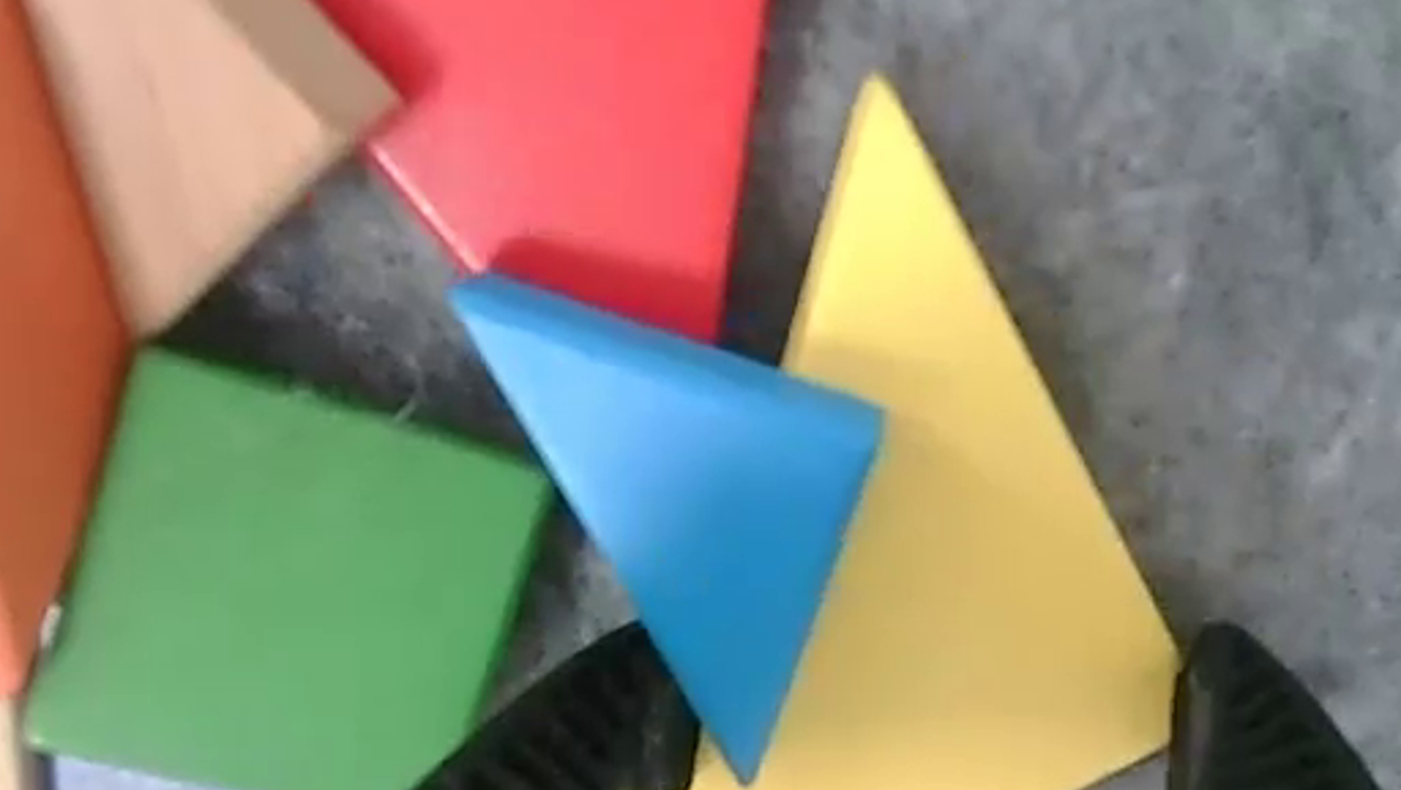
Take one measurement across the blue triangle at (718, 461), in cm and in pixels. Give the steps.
Real span ≈ 2.3 cm
Opposite edges: (594, 539), (833, 391)
Apparent span = √((833 − 594)² + (539 − 391)²) = 281 px
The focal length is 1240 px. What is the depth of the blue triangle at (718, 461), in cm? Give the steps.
Depth = focal length × real span ÷ apparent span = 1240 × 2.3 ÷ 281 = 10.1 cm
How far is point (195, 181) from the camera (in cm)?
9.6
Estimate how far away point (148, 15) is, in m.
0.092
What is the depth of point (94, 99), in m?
0.094
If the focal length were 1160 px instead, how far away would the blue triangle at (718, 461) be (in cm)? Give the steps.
Depth = focal length × real span ÷ apparent span = 1160 × 2.3 ÷ 281 = 9.5 cm
